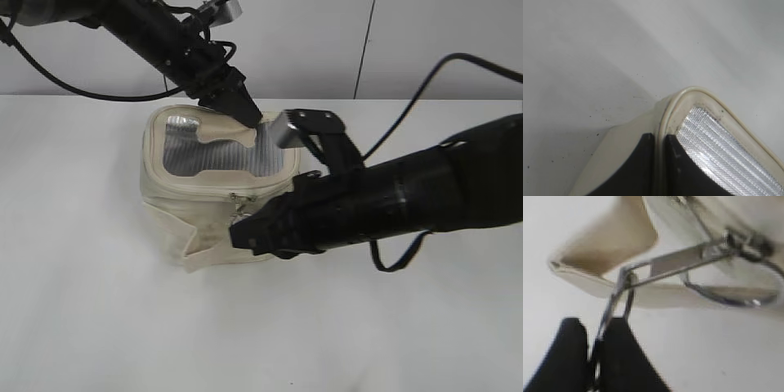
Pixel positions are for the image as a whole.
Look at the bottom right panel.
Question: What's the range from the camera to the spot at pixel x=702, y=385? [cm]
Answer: 22

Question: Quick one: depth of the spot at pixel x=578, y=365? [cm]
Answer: 10

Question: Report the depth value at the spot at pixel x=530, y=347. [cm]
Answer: 26

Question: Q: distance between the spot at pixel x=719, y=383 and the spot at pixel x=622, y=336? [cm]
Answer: 12

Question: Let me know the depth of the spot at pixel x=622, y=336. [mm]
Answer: 109

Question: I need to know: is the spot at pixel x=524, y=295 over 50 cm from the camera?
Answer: No.

